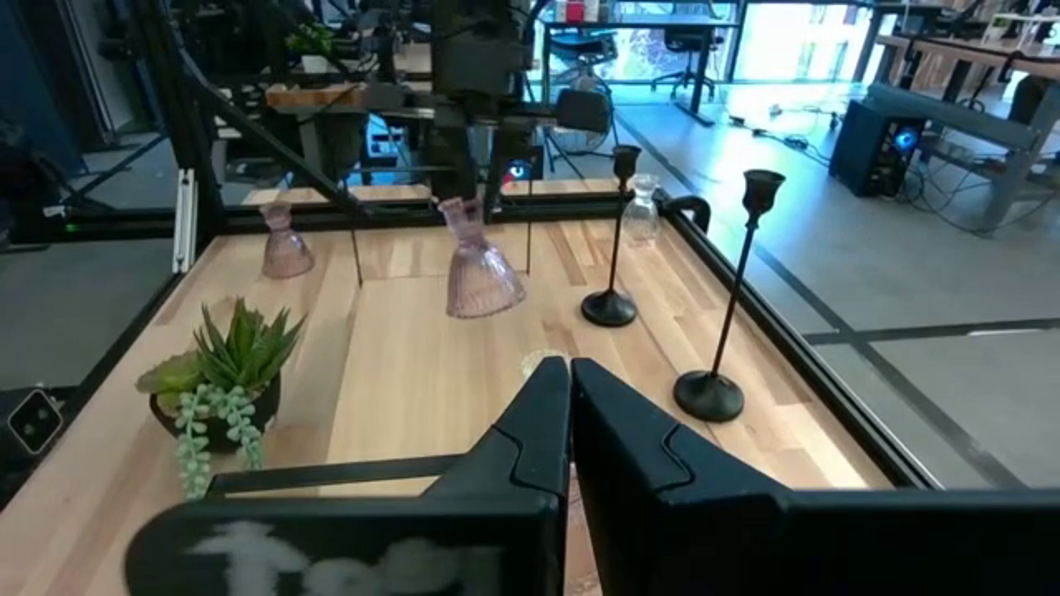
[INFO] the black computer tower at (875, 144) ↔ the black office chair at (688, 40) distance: 174.5 centimetres
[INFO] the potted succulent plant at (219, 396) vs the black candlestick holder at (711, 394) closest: The potted succulent plant
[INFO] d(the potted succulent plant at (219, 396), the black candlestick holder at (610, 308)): 42.3 centimetres
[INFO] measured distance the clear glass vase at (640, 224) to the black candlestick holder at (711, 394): 40.2 centimetres
